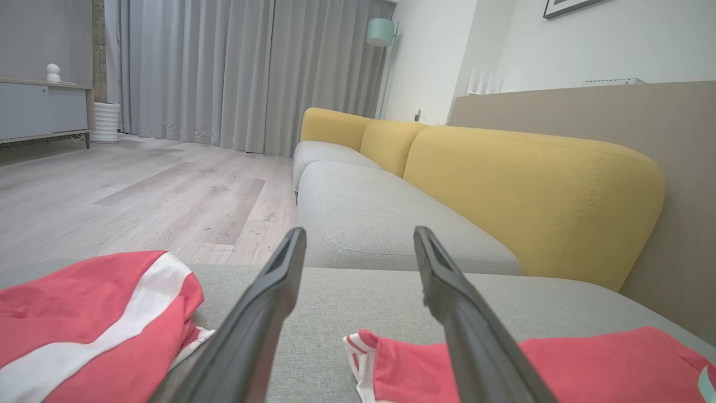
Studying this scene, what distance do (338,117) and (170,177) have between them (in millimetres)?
1541

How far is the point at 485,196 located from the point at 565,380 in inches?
30.79

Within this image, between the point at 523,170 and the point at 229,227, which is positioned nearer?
the point at 523,170

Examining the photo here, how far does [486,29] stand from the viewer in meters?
1.71

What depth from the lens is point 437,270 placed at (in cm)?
8.0

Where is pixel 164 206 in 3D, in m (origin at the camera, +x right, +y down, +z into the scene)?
(-1.013, -0.038, 1.403)

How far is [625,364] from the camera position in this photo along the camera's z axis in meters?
0.28

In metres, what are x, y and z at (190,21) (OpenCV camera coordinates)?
(-1.840, -2.108, 2.891)

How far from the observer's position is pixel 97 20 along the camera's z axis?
2189 mm

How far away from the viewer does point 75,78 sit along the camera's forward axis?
2294 millimetres

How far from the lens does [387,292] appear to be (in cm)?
37.7

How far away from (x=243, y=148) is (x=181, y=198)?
2.01 m

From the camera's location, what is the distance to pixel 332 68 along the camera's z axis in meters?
3.33

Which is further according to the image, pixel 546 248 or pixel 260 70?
pixel 260 70

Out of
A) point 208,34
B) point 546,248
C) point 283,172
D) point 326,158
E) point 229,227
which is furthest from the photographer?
point 208,34

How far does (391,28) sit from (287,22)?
1.21 m

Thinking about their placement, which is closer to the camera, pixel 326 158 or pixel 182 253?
pixel 182 253

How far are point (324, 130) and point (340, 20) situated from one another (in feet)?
5.04

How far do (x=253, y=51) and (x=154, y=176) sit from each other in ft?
6.76

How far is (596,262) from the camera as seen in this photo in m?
0.69

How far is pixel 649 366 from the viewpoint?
0.28 metres

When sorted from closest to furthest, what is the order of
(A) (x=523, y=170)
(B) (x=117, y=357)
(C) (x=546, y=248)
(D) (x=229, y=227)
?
(B) (x=117, y=357), (C) (x=546, y=248), (A) (x=523, y=170), (D) (x=229, y=227)

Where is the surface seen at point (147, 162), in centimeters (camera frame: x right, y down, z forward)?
(-168.0, -41.1, 212.7)
